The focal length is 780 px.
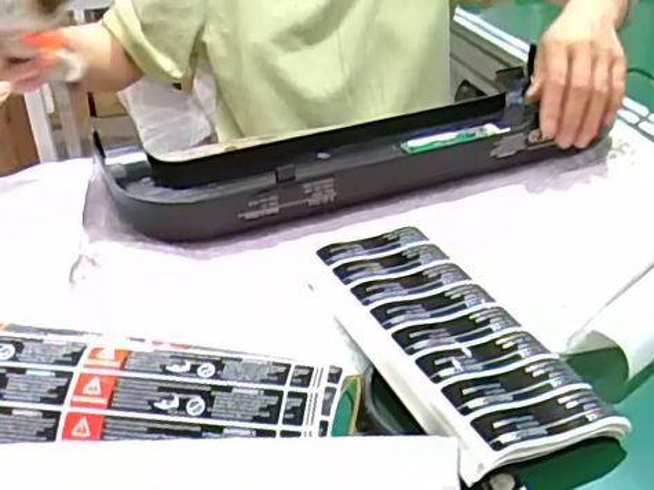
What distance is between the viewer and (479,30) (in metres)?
1.076

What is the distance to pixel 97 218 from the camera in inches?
25.60

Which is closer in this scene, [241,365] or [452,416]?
[452,416]

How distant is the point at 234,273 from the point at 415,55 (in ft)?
1.576

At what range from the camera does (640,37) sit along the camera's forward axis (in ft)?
5.024

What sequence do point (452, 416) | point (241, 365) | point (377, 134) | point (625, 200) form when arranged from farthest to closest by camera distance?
point (377, 134) → point (625, 200) → point (241, 365) → point (452, 416)

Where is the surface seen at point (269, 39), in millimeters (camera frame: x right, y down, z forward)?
(-70, -248, 933)

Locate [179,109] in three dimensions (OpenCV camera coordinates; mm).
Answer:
(-450, -414, 2368)

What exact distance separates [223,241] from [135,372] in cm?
18.6

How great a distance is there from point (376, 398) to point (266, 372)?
0.067 metres

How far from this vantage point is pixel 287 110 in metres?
0.981

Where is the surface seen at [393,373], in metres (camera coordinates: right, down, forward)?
(0.038, 0.074, 0.448)

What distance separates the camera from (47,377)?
0.442m

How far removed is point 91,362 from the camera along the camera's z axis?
1.465 feet

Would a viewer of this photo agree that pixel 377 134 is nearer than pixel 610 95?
No

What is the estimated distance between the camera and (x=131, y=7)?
0.940 meters

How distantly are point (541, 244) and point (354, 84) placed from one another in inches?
17.37

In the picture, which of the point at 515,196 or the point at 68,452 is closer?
the point at 68,452

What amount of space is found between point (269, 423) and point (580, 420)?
0.530 feet

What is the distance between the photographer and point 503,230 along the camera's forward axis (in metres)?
0.605

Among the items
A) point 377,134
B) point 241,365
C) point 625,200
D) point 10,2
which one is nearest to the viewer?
point 241,365

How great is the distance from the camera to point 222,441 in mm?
411

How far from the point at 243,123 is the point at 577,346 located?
652 mm
